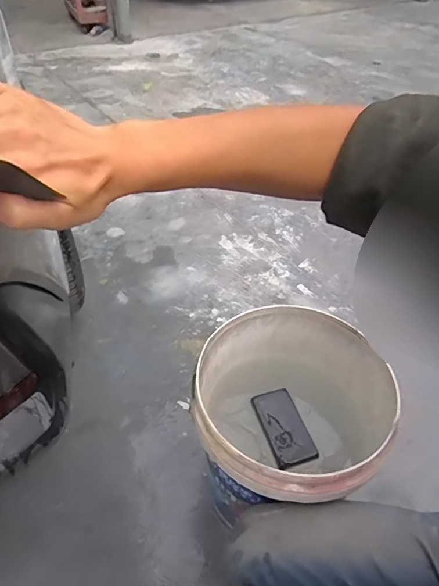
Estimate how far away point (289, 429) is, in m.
0.72
